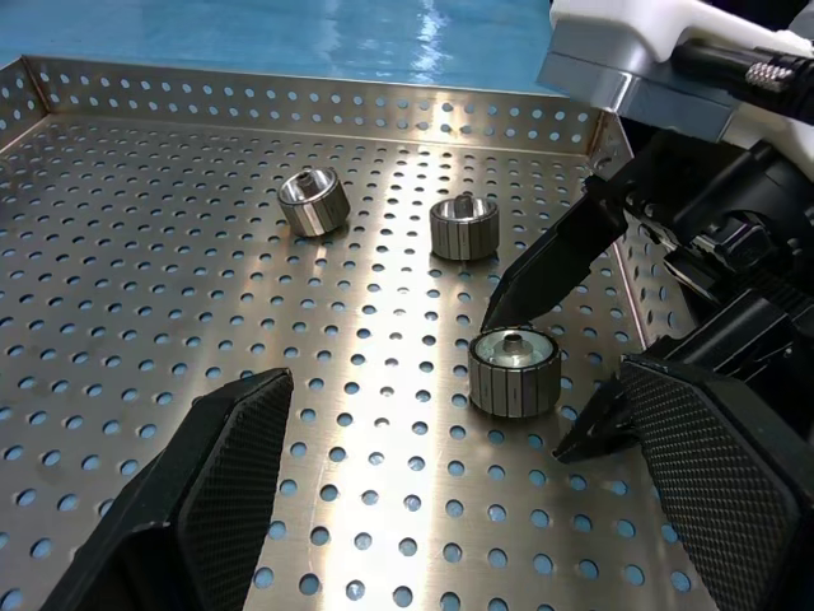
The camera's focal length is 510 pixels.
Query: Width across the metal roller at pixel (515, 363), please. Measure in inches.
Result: 1.4
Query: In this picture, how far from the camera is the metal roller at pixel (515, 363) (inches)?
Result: 7.8
